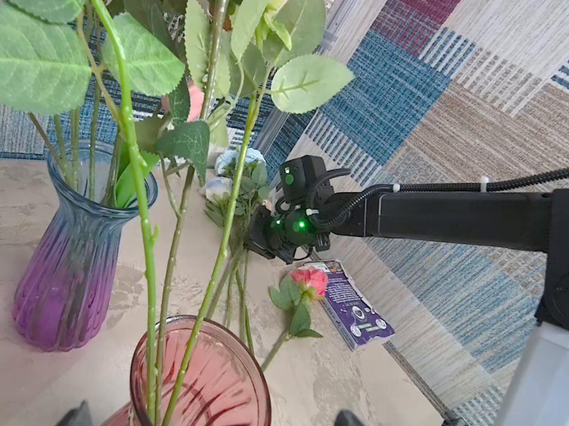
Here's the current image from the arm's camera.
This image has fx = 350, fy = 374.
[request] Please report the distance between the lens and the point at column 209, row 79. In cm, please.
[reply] Close to 19.1 centimeters.
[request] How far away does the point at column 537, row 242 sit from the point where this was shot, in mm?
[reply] It's 411 millimeters away.
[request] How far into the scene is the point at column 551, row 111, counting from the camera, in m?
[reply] Around 0.672 meters.
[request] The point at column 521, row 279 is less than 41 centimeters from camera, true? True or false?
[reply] False.
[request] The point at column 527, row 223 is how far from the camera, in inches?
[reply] It's 16.4 inches away.
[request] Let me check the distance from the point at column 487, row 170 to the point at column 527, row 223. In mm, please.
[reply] About 339 millimeters.
